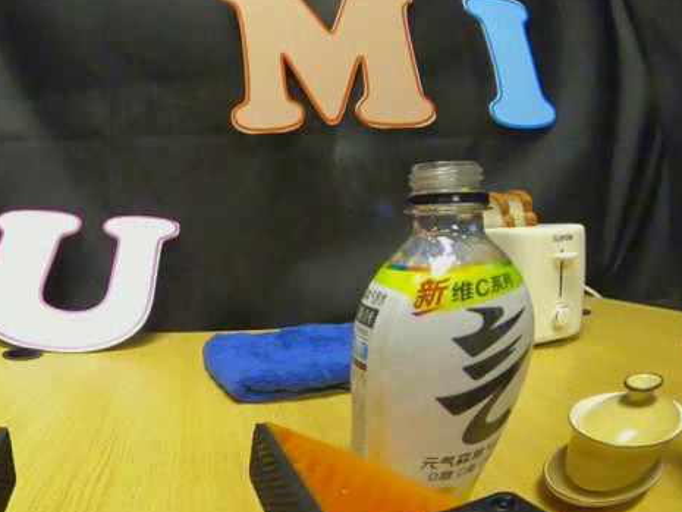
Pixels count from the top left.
Operator: Which is the closer of the two, point (x=235, y=392) or point (x=110, y=267)?
Robot: point (x=235, y=392)
Operator: Which is at a greater distance from the camera, point (x=94, y=147) or point (x=389, y=145)?
Robot: point (x=389, y=145)
Operator: distance from point (x=15, y=434) to point (x=389, y=145), in inches?
Robot: 27
Operator: Estimate depth: point (x=62, y=260). Use inches.
Robot: 22
Operator: Point (x=68, y=247) farther than point (x=15, y=434) by, in inches?
Robot: 13
Operator: Can you measure point (x=68, y=247) to point (x=94, y=147), in inches?
Robot: 7
Operator: Between point (x=235, y=392) and point (x=62, y=260), how far is it, in inches?
Robot: 15
